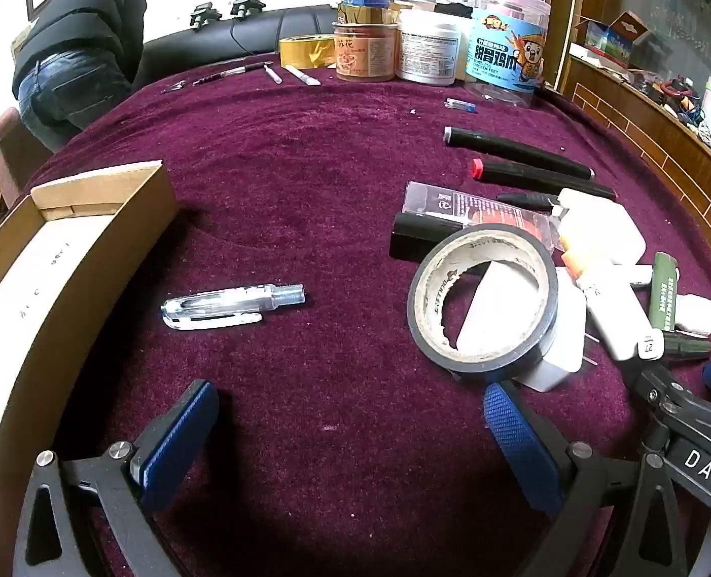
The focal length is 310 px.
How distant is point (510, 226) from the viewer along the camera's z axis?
0.117 m

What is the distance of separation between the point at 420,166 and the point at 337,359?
15.3 cm

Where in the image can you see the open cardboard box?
(43, 276)

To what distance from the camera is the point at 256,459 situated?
3.72 inches

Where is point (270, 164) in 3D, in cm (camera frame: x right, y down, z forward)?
(-6.1, -8.9, 20.5)

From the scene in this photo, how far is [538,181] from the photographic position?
0.627ft

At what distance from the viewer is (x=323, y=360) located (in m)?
0.119

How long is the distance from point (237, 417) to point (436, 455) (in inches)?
2.93

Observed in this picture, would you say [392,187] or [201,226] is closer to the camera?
[201,226]

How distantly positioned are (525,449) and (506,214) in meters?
0.126

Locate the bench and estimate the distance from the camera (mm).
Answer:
(327, 175), 196 mm

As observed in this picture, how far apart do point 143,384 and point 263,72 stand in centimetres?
48.1

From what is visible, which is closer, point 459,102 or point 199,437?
point 199,437

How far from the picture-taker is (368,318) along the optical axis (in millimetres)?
132

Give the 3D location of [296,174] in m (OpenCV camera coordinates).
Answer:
(-0.039, -0.077, 0.196)

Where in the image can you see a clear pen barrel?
(234, 304)

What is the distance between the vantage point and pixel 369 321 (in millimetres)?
131

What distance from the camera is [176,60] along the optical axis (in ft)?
3.123

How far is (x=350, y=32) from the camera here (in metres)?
0.285

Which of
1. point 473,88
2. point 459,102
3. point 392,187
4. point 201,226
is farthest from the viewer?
point 473,88
